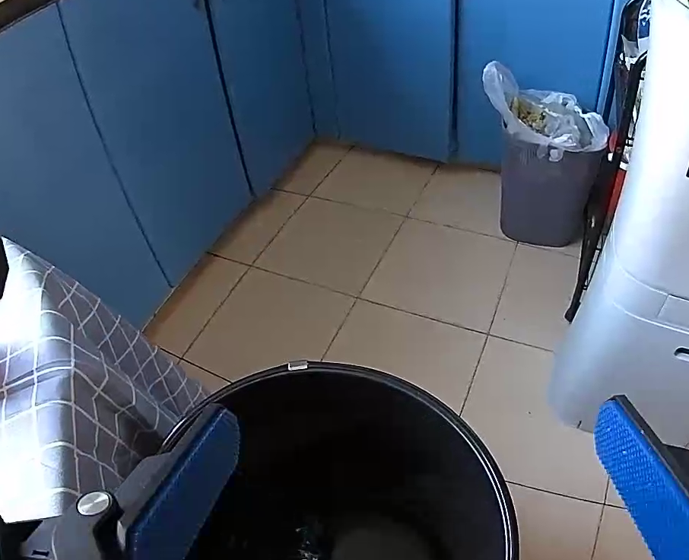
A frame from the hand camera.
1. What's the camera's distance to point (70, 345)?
9.9 in
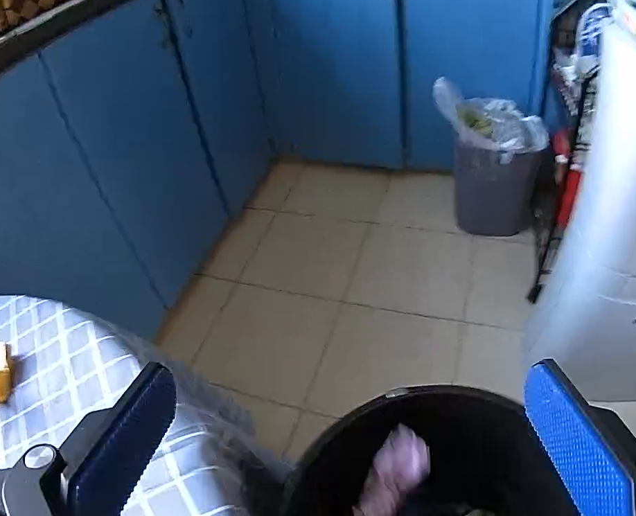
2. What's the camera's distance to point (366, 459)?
13.4 in
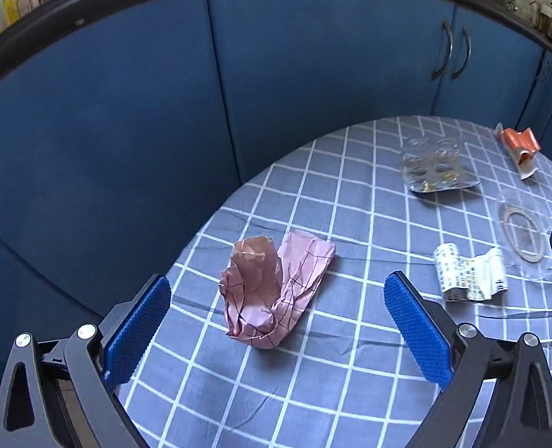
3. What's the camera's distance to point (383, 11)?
8.5 in
